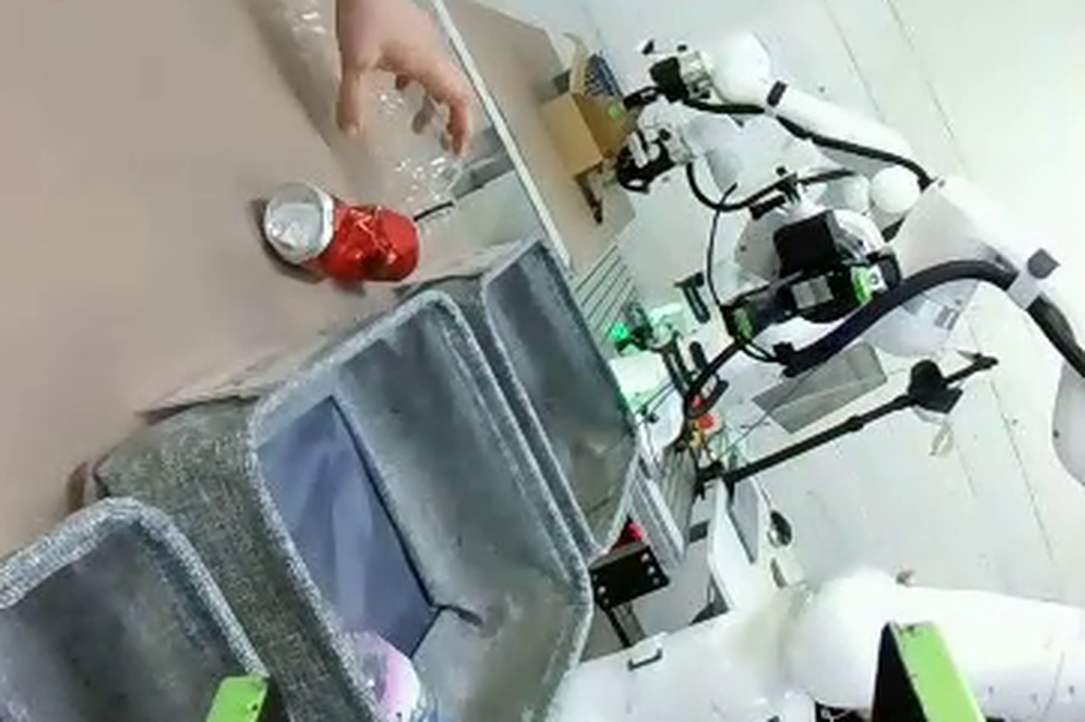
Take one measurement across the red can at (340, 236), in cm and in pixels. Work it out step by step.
True size ≈ 4.6 cm
Opposite edges: (329, 274), (350, 205)
Size in the image = sqrt((350 - 329)^2 + (274 - 205)^2) = 72 px
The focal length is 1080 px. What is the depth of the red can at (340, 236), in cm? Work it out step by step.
Depth = focal length * true size / size in the image = 1080 * 4.6 / 72 = 69.0 cm
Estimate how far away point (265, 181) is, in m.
0.701
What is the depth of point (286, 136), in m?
0.764
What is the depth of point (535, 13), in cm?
374.0
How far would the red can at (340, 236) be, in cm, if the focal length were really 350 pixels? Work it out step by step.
Depth = focal length * true size / size in the image = 350 * 4.6 / 72 = 22.4 cm
